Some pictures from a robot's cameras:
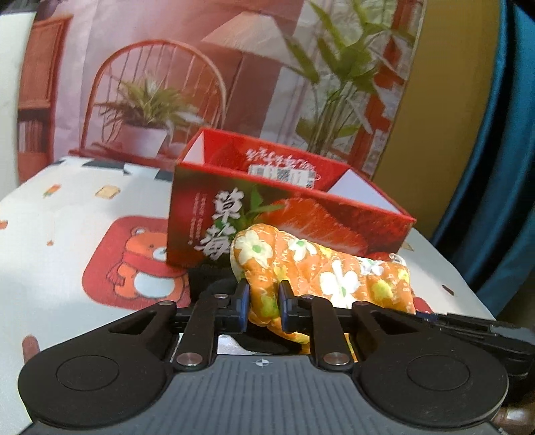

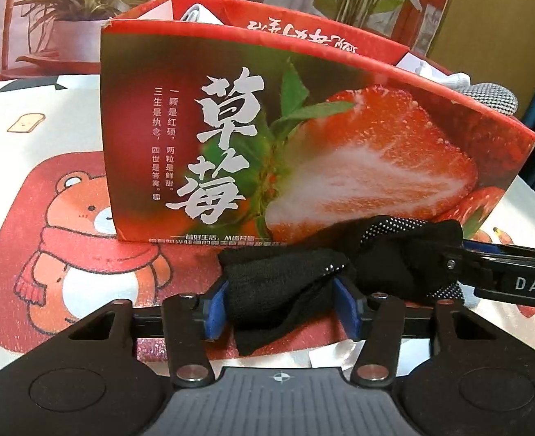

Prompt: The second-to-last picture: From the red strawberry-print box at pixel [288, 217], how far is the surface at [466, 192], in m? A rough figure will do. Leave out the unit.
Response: 0.71

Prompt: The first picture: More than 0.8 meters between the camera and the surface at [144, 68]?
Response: nope

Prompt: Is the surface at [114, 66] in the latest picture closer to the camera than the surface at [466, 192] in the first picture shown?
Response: yep

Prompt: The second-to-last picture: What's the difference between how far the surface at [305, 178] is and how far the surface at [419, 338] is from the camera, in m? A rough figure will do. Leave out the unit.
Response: 0.43

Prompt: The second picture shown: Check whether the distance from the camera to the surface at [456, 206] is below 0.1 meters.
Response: nope

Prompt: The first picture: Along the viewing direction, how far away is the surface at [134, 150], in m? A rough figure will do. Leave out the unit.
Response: 0.64

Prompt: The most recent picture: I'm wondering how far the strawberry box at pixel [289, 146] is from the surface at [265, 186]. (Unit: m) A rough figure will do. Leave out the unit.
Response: 0.03

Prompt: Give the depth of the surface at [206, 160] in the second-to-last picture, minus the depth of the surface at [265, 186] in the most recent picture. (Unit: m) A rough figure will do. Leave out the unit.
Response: 0.29

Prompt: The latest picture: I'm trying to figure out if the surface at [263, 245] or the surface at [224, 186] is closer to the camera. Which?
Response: surface at [224, 186]

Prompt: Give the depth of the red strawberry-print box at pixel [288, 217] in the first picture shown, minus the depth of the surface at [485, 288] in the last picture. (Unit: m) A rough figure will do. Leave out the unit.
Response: 0.14

